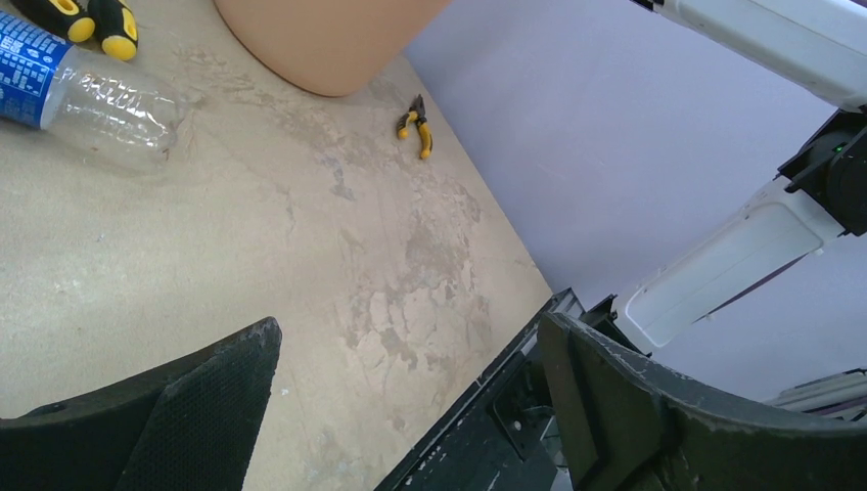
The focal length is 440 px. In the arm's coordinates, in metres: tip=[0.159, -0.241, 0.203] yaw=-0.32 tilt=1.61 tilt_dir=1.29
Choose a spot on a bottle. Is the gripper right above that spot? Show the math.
Bottle: at (77, 94)
Spot straight below the gripper: (186, 466)
Error right in the image: about -0.150 m
Error up in the image: about 0.154 m
Image right, in the arm's axes = (cos(yaw), sin(yaw)) = (cos(-0.32), sin(-0.32)) = (0.949, -0.315)
Image up, in the arm's axes = (-sin(yaw), cos(yaw)) = (0.315, 0.949)
Move = error right * image right + error up * image up = -0.150 * (0.949, -0.315) + 0.154 * (0.315, 0.949) = (-0.094, 0.193) m
Goal = tip + move = (0.159, -0.241) + (-0.094, 0.193) = (0.065, -0.048) m
Distance to move = sqrt((-0.094)^2 + 0.193^2) = 0.215 m
Lined up (within 0.02 m)? 0.215 >= 0.02, so no
